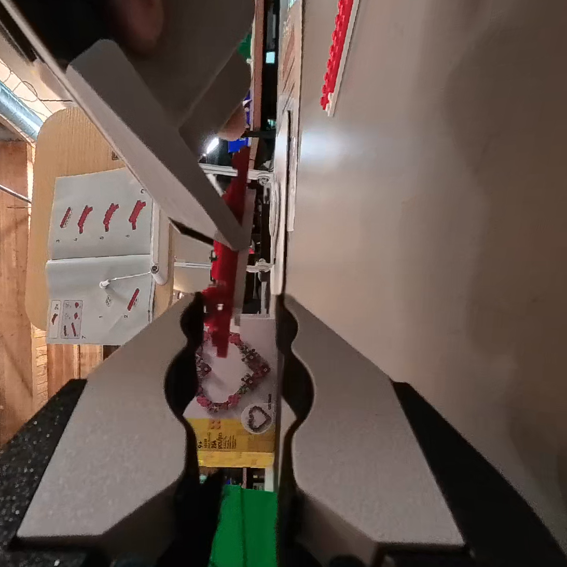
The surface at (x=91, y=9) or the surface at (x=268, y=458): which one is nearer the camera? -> surface at (x=91, y=9)
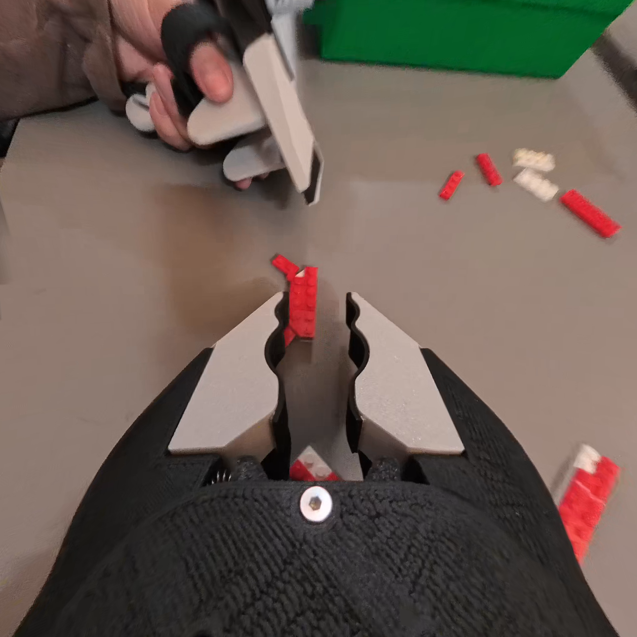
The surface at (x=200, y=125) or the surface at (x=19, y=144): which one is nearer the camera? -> surface at (x=200, y=125)
